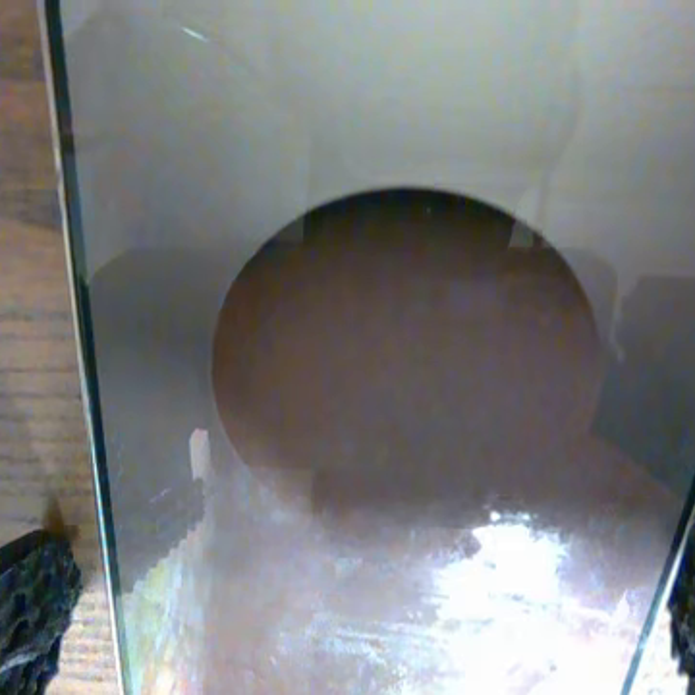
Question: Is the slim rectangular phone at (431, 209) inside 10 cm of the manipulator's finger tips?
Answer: Yes.

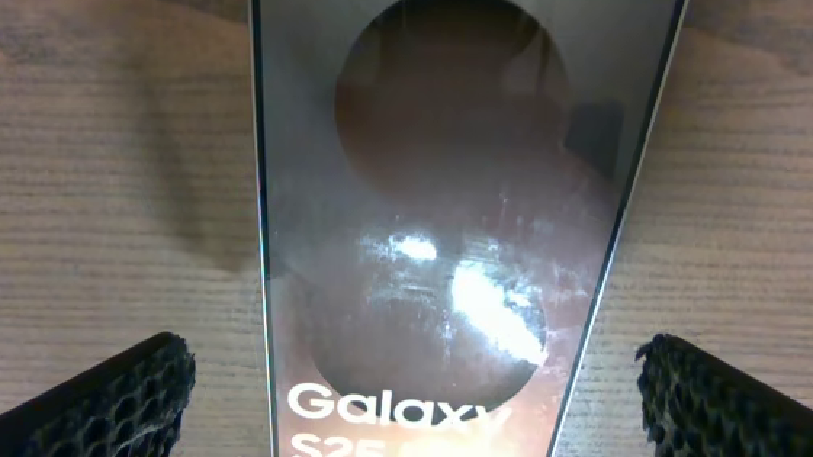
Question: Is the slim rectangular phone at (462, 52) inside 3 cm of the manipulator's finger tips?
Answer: No.

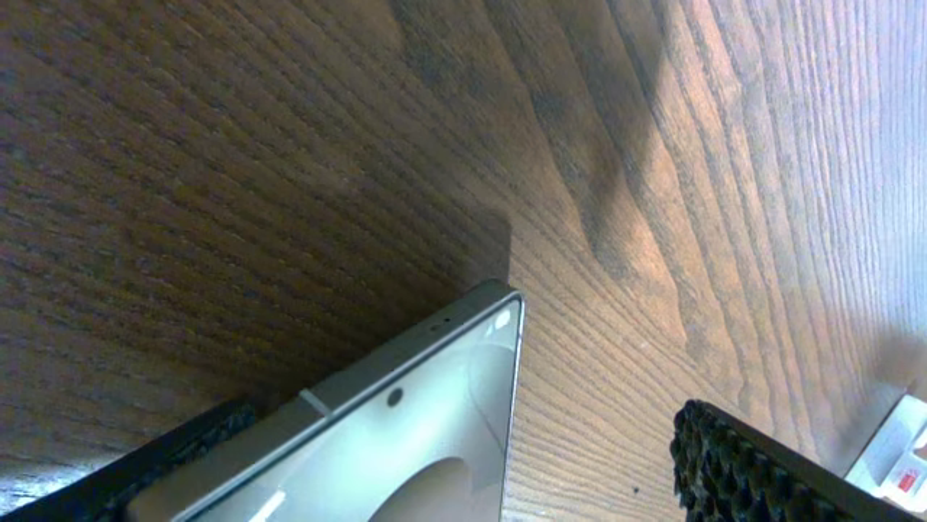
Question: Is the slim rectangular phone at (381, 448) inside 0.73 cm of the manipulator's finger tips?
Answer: No.

